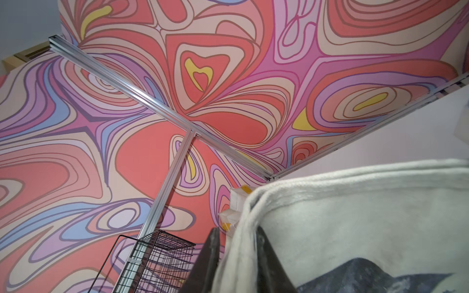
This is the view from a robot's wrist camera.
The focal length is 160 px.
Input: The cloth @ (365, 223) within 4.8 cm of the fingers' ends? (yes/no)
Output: No.
